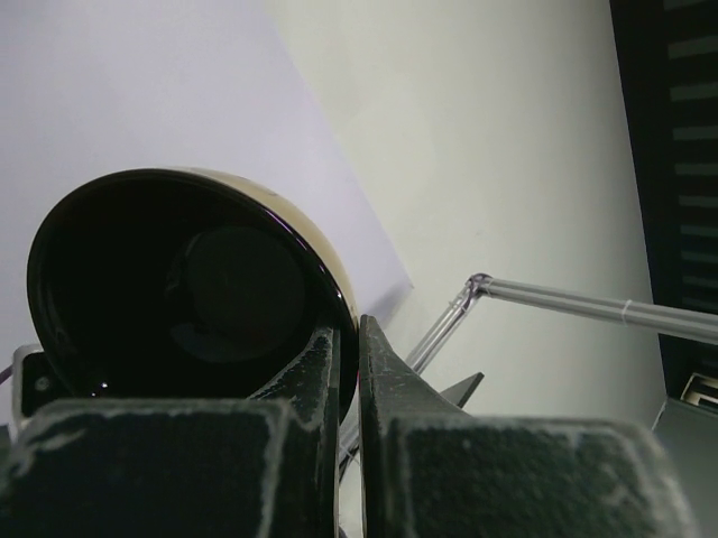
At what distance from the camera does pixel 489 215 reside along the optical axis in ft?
4.00

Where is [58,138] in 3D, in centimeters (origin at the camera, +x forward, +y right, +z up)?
(52.4, -36.1, 16.2)

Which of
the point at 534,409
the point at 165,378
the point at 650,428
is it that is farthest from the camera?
the point at 650,428

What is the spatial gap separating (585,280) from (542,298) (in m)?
1.00

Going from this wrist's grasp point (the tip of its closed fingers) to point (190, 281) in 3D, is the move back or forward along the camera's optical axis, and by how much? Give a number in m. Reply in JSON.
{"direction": "forward", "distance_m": 0.039}

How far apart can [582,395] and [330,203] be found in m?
1.52

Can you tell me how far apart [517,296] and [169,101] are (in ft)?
2.28

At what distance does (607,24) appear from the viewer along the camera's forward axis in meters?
1.48

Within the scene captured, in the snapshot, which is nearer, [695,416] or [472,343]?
[472,343]

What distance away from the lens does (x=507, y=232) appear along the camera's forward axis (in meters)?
1.29

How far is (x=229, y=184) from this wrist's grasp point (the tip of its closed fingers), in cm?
6.3

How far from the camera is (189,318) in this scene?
191 millimetres

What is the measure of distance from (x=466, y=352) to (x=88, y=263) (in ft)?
3.80

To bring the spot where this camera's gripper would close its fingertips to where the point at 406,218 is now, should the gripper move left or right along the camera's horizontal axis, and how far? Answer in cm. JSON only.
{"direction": "right", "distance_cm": 11.1}

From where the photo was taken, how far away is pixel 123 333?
0.17m

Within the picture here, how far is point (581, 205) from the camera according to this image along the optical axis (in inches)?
61.40

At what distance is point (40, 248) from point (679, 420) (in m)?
3.19

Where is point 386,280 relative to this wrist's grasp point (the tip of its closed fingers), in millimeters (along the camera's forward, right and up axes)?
(821, 62, 0)

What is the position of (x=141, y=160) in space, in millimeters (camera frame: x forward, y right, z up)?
(588, -291, 151)

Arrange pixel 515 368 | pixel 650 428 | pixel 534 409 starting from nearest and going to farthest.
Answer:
pixel 515 368
pixel 534 409
pixel 650 428

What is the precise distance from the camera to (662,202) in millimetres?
1851

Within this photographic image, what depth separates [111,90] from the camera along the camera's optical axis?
1.819ft

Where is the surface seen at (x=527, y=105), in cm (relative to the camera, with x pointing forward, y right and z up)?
(124.5, 48.6, 47.6)

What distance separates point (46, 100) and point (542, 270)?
1.38 meters

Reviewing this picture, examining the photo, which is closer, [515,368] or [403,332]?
[403,332]

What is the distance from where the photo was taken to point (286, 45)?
73.4cm
